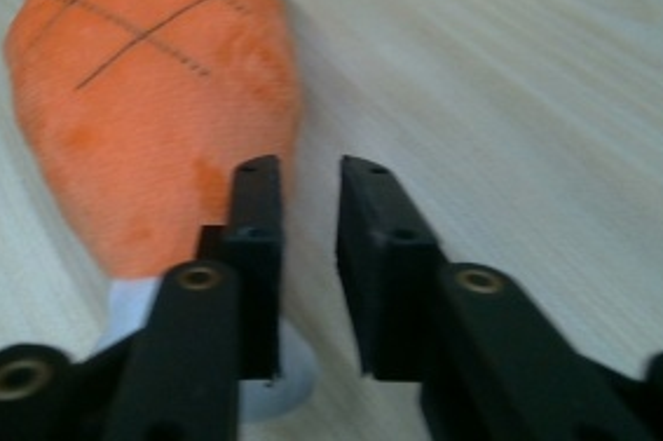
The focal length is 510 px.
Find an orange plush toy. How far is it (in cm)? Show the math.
Pixel: (148, 50)
Endpoints: (27, 137), (286, 35)
Apparent size = sqrt((286 - 27)^2 + (137 - 35)^2) = 278 px
Physical size ≈ 6.8 cm
Depth = focal length * physical size / apparent size = 510 * 6.8 / 278 = 12.5 cm
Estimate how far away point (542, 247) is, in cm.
13.9
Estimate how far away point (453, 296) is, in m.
0.07
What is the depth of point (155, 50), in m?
0.12
